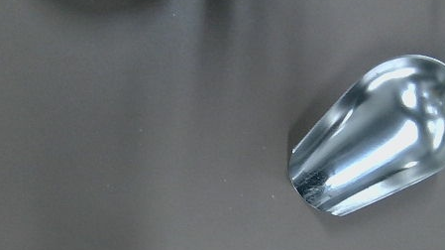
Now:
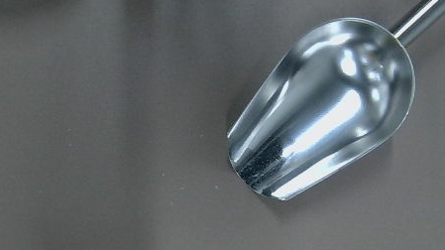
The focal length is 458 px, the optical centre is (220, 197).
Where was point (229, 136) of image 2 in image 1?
[291, 153]
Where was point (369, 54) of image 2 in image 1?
[430, 89]
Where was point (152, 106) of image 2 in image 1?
[220, 116]
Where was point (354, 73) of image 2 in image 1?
[414, 106]
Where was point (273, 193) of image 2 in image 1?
[326, 209]
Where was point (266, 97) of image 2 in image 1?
[329, 123]
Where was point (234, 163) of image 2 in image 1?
[293, 178]
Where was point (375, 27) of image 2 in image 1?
[440, 65]
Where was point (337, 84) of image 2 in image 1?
[397, 115]
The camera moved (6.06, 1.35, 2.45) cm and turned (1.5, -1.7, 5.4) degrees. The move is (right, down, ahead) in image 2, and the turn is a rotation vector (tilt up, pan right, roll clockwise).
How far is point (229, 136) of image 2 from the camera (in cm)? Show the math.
Same point in image 1: (291, 153)
Lens distortion: small
Without the rotation = (291, 153) rotated by (-1.5, 1.7, -5.4) degrees = (301, 158)
Shift in x = 301 - 229 = 72 px
Pixels from centre = 301 - 220 = 81 px
Depth = (focal length × move right - pixels from centre × move ahead) / shift = (458 × 6.06 - 81 × 2.45) / 72 = (2775.48 - 198.45) / 72 = 2577.03 / 72 = 35.8 cm
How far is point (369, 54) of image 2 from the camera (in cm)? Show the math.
Same point in image 1: (430, 89)
Lens distortion: small
Without the rotation = (430, 89) rotated by (-1.5, 1.7, -5.4) degrees = (435, 80)
Shift in x = 435 - 369 = 66 px
Pixels from centre = 435 - 220 = 215 px
Depth = (focal length × move right - pixels from centre × move ahead) / shift = (458 × 6.06 - 215 × 2.45) / 66 = (2775.48 - 526.75) / 66 = 2248.73 / 66 = 34.1 cm
